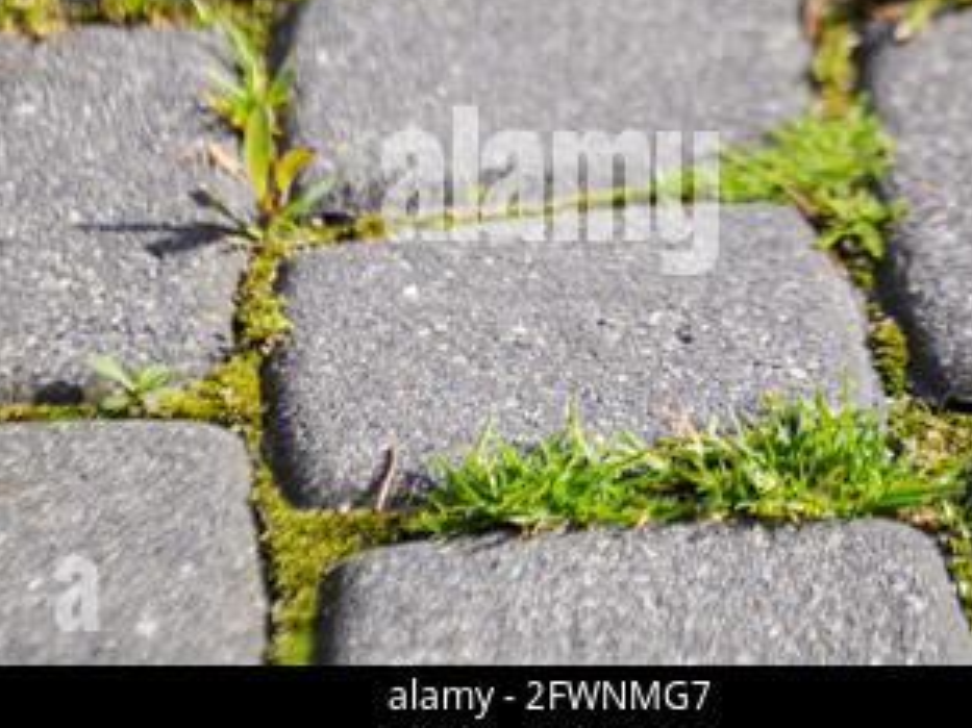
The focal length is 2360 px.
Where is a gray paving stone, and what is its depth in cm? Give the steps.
Position in the image: (654, 598)
Opposite edges: (323, 604), (954, 598)
Size in the image = √((954 - 323)² + (604 - 598)²) = 631 px
True size ≈ 11.9 cm
Depth = focal length × true size / size in the image = 2360 × 11.9 / 631 = 44.5 cm
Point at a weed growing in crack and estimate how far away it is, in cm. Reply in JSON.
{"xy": [698, 473], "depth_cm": 46.4}
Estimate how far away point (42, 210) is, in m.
0.515
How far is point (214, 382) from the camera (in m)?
0.486
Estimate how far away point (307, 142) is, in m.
0.531
